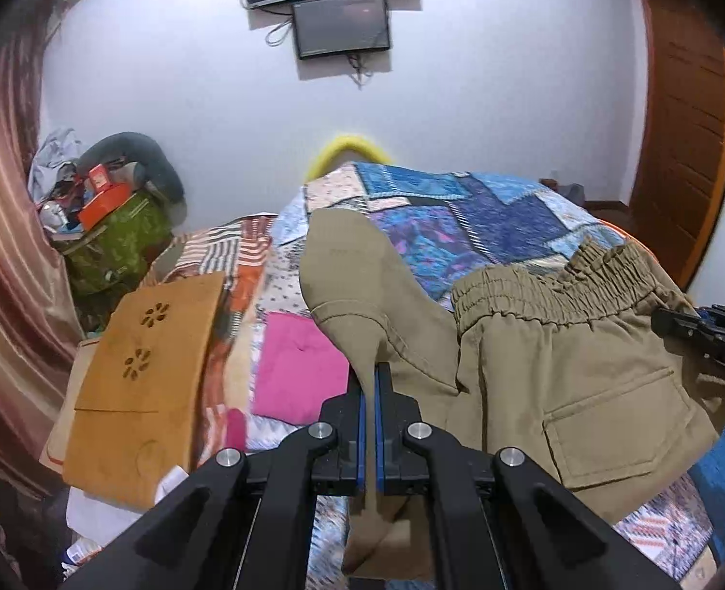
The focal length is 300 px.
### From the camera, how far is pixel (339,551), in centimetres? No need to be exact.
Measured from the camera, pixel (339,551) is 21 centimetres away.

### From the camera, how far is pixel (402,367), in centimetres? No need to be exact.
Measured from the camera, pixel (402,367) is 13 centimetres away.

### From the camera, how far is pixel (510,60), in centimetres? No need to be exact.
Measured from the camera, pixel (510,60) is 102 centimetres away.

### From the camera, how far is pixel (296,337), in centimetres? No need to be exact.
Measured from the camera, pixel (296,337) is 42 centimetres away.

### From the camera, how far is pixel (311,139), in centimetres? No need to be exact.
Measured from the camera, pixel (311,139) is 124 centimetres away.

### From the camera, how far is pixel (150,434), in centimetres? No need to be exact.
Measured from the camera, pixel (150,434) is 33 centimetres away.

